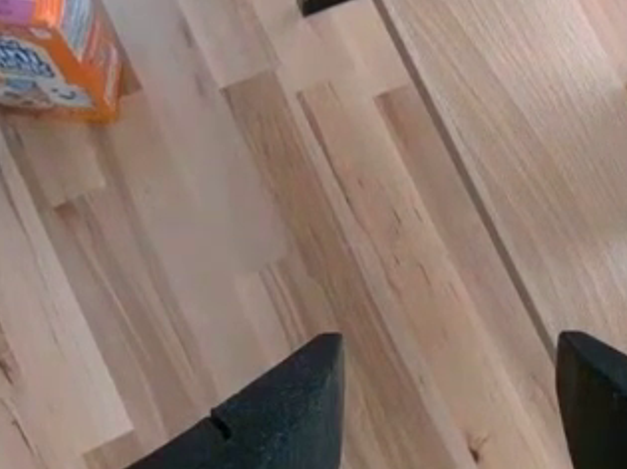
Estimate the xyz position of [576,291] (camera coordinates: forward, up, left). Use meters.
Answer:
(0.273, -0.025, -0.117)

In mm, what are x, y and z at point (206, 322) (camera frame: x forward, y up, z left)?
(411, -55, 65)

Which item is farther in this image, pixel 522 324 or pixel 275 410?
pixel 522 324

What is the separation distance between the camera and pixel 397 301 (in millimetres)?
417

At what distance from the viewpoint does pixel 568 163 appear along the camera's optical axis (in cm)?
28.2

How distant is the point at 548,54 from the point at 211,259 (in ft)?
0.773

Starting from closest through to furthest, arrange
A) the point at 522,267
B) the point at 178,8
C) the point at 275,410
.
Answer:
the point at 275,410, the point at 522,267, the point at 178,8

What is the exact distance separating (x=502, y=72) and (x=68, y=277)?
0.283 meters

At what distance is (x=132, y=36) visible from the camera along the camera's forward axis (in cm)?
43.9

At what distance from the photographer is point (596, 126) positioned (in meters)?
0.286

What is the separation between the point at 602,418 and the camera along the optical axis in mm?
81

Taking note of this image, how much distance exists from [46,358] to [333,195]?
199 mm

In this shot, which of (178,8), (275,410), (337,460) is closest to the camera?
(275,410)

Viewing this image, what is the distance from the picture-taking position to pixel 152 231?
419 millimetres

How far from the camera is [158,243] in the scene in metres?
0.418

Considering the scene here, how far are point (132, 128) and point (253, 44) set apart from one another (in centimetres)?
9.6

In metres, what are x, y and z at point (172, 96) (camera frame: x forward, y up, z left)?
(0.434, 0.089, 0.089)

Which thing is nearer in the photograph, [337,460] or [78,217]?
[337,460]

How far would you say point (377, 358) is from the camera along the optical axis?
411mm

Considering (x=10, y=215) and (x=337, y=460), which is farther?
(x=10, y=215)

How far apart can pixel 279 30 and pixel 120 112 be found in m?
0.117

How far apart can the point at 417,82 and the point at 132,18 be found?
0.765ft

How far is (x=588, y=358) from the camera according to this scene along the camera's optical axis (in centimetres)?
8.7
